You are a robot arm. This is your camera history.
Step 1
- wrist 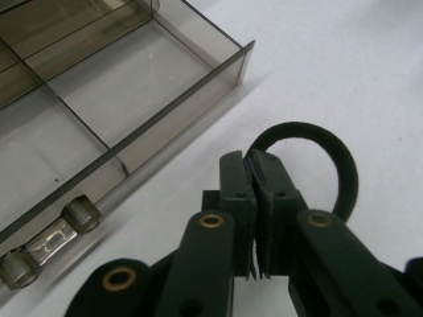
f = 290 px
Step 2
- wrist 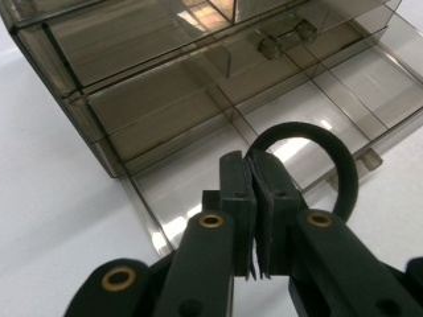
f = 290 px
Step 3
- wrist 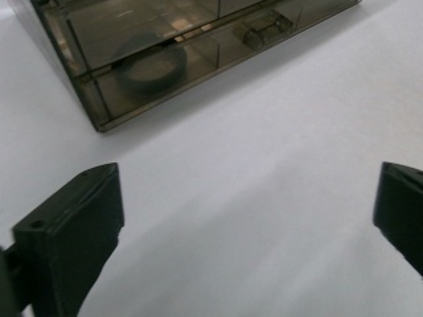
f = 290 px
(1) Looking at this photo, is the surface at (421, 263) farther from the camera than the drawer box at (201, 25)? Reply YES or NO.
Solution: NO
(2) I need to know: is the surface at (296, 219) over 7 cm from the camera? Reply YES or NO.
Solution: YES
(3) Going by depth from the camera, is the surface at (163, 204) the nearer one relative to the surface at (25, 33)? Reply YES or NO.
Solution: YES
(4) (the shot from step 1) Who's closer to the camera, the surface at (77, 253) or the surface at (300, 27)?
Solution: The surface at (77, 253)
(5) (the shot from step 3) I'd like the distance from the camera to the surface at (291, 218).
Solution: 13.6 cm
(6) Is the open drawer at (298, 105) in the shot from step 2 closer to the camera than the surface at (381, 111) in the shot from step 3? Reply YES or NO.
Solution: NO
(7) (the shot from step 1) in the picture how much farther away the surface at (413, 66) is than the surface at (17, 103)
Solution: 3.5 cm
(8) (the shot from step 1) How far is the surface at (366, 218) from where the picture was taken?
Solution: 13.1 cm
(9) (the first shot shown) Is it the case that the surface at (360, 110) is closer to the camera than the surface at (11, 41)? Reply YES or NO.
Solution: NO
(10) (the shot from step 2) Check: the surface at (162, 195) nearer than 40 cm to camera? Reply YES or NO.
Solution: YES
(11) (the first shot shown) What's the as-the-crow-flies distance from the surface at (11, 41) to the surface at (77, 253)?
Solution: 9.3 cm
